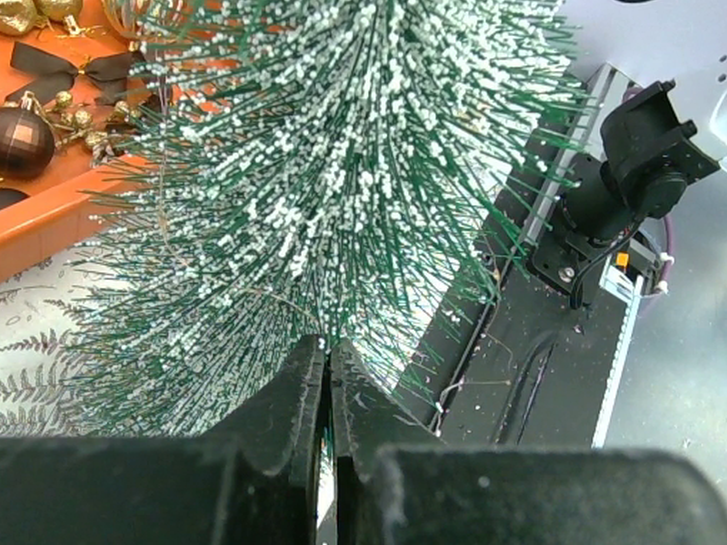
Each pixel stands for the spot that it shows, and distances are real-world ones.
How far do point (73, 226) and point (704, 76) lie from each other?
1.558 feet

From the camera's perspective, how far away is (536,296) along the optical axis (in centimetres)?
51.5

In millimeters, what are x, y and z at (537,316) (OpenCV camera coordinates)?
(155, 39, 505)

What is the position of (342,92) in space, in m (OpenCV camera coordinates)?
(-0.005, -0.037, 0.115)

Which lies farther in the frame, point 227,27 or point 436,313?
point 436,313

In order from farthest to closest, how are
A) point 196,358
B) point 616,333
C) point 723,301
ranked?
point 723,301 > point 616,333 > point 196,358

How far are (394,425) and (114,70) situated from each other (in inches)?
17.98

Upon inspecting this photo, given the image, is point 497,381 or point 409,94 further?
point 497,381

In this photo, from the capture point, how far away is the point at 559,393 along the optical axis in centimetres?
47.1

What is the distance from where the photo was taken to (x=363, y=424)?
0.086 m

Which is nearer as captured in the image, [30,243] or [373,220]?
[373,220]

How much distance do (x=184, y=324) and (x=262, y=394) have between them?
6.7 centimetres

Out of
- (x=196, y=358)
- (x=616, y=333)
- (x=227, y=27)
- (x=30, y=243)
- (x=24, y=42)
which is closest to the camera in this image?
(x=227, y=27)

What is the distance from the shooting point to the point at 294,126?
0.120m

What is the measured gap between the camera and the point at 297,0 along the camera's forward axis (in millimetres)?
110

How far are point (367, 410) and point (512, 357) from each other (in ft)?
1.321

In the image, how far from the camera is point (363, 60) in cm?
11.2

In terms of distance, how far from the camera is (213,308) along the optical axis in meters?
0.152

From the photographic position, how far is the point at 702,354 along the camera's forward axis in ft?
1.818

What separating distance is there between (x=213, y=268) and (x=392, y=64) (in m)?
0.070

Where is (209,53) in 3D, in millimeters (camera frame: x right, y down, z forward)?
(-32, -46, 115)

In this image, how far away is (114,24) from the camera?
45.6cm
